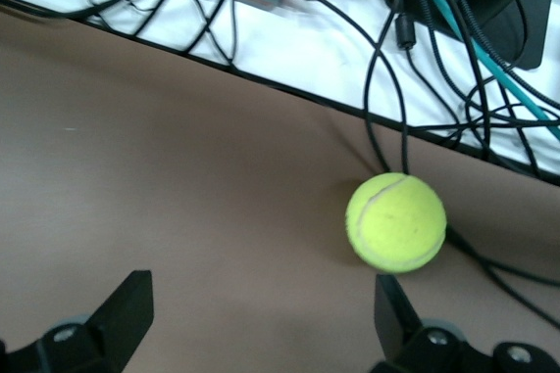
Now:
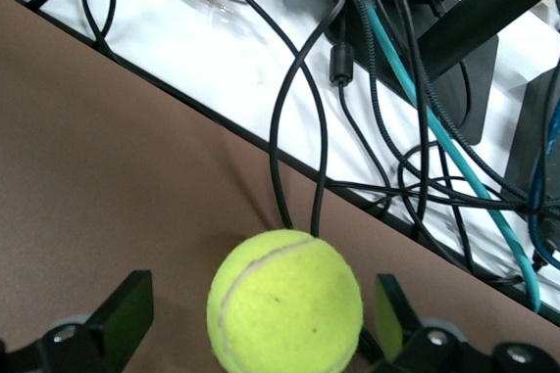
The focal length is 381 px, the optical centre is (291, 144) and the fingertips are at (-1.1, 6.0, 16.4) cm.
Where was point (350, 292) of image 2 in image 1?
[435, 206]
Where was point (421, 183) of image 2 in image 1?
[483, 116]
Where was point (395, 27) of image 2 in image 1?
out of view
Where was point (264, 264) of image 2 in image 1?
[378, 198]
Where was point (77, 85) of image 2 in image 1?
[229, 102]
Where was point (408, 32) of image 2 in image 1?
out of view
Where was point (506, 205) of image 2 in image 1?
[558, 122]
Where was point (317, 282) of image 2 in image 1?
[413, 203]
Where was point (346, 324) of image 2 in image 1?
[435, 225]
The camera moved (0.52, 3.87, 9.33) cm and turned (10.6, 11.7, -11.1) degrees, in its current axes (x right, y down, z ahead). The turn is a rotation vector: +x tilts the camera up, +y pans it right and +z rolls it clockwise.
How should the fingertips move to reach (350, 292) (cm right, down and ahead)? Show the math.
Match in image 1: (435, 206)
Lens distortion: small
Corrected for the turn = (435, 206) rotated by (-10.6, -11.7, 11.1) degrees = (336, 296)
Disparity in x = 336 - 350 = -14 px
Pixels from centre = 336 - 291 = 45 px
Depth = (focal length * move right - pixels from centre * move ahead) / disparity = (381 * 0.52 - 45 * 9.33) / (-14) = (198.12 - 419.85) / (-14) = -221.73 / (-14) = 15.8 cm
Right of the camera = (x - centre x) * depth / focal length = (350 - 291) * 15.8 / 381 = 2.4 cm
Down from the camera = (y - centre y) * depth / focal length = (292 - 144) * 15.8 / 381 = 6.1 cm
Offset = (right, down, depth) - fingertips = (2.4, 6.1, 15.8) - (-1.1, 6.0, 16.4) = (3.5, 0.1, -0.6) cm
If I closed now, would that point be between the fingertips? maybe
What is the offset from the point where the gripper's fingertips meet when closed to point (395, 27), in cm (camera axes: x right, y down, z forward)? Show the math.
Match in image 1: out of view, so can't triangulate
Depth: about 30.0 cm
Right of the camera = (x - centre x) * depth / focal length = (395 - 291) * 30.0 / 381 = 8.2 cm
Down from the camera = (y - centre y) * depth / focal length = (27 - 144) * 30.0 / 381 = -9.2 cm
Offset = (right, down, depth) - fingertips = (8.2, -9.2, 30.0) - (-1.1, 6.0, 16.4) = (9.3, -15.2, 13.6) cm
If I closed now, would that point be between the fingertips? no
